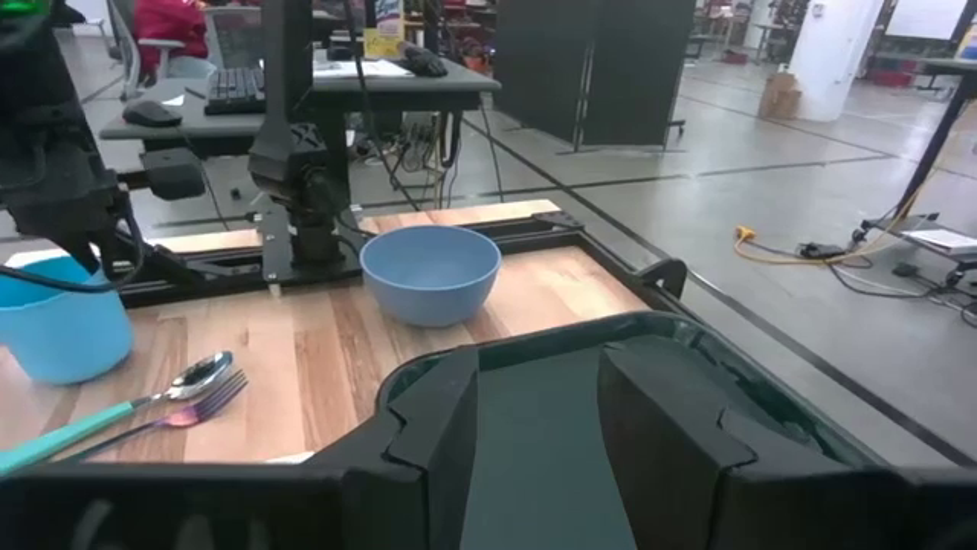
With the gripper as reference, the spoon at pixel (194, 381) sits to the left.
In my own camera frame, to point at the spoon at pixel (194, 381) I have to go down.
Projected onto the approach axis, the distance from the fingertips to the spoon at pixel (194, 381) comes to 27.2 cm.
